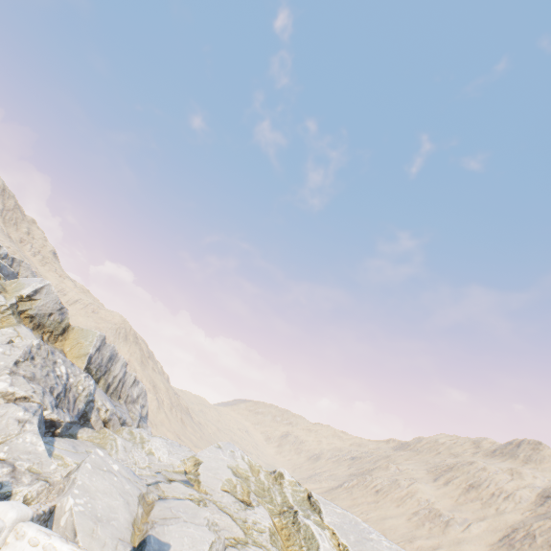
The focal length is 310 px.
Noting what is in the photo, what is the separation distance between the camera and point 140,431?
21.3 meters

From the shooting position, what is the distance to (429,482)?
2858 inches

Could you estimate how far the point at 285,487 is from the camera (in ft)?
54.8

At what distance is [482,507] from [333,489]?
30.6 meters

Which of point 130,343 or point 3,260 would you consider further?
point 130,343

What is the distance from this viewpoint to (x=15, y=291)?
2407 centimetres

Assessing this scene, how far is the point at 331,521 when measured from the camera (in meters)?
13.5

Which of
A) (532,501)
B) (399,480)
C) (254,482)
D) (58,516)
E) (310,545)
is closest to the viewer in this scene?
(58,516)

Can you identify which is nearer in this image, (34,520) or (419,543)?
(34,520)

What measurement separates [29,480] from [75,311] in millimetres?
73390

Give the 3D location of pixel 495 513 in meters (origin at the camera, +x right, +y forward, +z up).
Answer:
(38.30, 54.37, -41.50)

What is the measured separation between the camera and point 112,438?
64.6ft

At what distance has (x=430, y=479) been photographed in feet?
244

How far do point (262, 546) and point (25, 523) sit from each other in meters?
8.12

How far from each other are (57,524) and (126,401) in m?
24.3

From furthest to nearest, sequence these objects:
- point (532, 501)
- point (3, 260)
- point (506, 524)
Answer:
point (532, 501) → point (506, 524) → point (3, 260)

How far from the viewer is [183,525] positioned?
989cm

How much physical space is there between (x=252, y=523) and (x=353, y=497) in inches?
2601

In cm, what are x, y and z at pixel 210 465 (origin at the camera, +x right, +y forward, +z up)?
(-379, 1755, -1093)

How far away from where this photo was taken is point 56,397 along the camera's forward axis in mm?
17761

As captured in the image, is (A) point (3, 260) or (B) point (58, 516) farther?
(A) point (3, 260)

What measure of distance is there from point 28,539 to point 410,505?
71896 mm

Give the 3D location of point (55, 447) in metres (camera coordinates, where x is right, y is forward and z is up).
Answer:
(-10.89, 14.87, -8.47)
